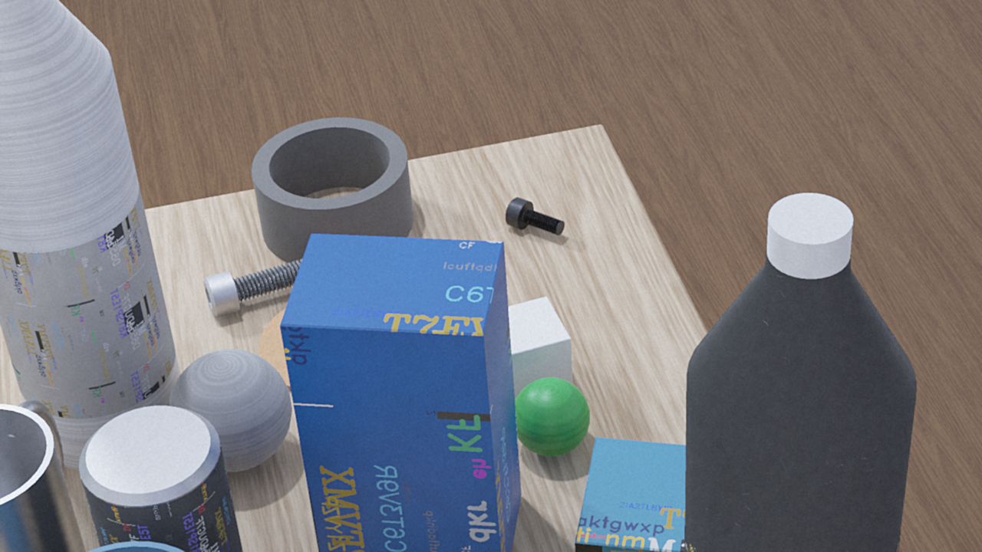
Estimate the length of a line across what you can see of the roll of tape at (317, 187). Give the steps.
Physical span ≈ 9.5 cm
Edge pixels: (257, 201), (408, 168)
Apparent span = √((408 − 257)² + (201 − 168)²) = 155 px
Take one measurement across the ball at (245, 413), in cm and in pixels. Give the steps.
Physical span ≈ 6.5 cm
Edge pixels: (197, 358), (276, 449)
Apparent span = √((276 − 197)² + (449 − 358)²) = 121 px
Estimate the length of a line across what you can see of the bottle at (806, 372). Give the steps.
Physical span ≈ 8.6 cm
Edge pixels: (687, 371), (914, 374)
Apparent span = √((914 − 687)² + (374 − 371)²) = 227 px
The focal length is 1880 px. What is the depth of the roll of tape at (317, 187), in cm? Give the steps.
Distance = focal length × physical span / apparent span = 1880 × 9.5 / 155 = 115.2 cm
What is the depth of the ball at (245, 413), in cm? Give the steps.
Distance = focal length × physical span / apparent span = 1880 × 6.5 / 121 = 101.0 cm
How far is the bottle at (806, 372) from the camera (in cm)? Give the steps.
Distance = focal length × physical span / apparent span = 1880 × 8.6 / 227 = 71.2 cm
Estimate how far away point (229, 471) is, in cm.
101.9
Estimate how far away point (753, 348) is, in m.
0.692
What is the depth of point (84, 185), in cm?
92.8
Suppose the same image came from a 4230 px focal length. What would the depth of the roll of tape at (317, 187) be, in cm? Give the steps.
Distance = focal length × physical span / apparent span = 4230 × 9.5 / 155 = 259.3 cm
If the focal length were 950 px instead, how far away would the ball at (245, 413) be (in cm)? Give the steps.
Distance = focal length × physical span / apparent span = 950 × 6.5 / 121 = 51.0 cm
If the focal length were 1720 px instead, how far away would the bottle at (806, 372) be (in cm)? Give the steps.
Distance = focal length × physical span / apparent span = 1720 × 8.6 / 227 = 65.2 cm
